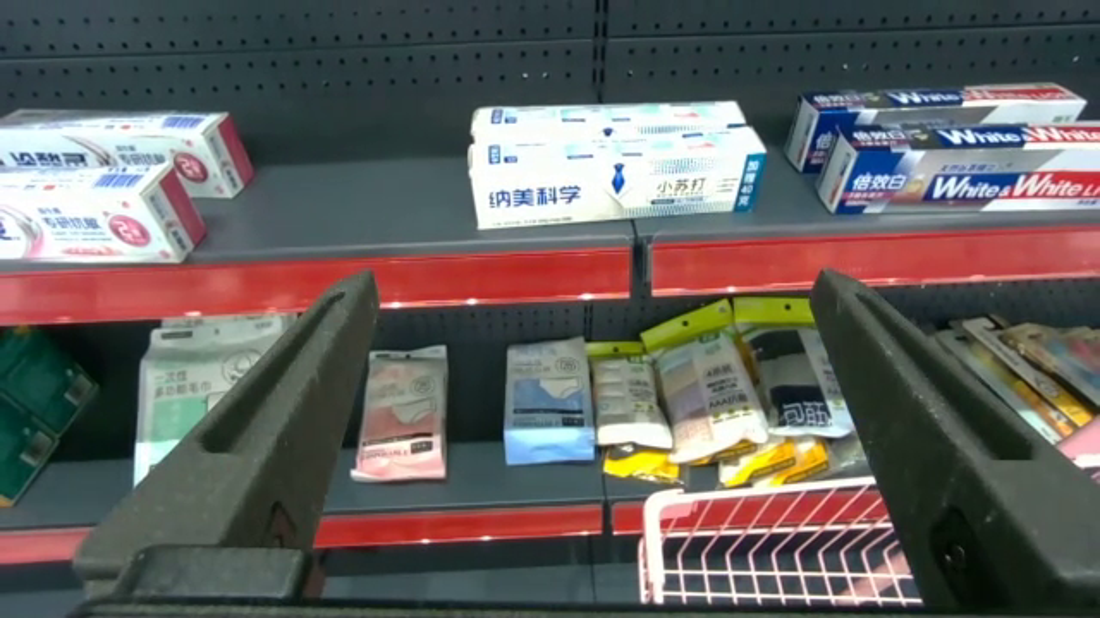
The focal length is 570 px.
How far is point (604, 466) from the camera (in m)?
0.745
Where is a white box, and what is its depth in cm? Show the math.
Pixel: (100, 213)
Opposite edges: (103, 169), (103, 261)
Span in pixels = 261 − 169 = 92 px
Real span ≈ 6.9 cm
Distance from the camera = focal length × real span ÷ span in pixels = 570 × 6.9 ÷ 92 = 42.8 cm
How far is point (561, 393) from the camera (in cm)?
77.9
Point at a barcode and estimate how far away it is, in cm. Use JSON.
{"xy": [112, 181], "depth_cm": 38.9}
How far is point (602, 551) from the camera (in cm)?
101.6
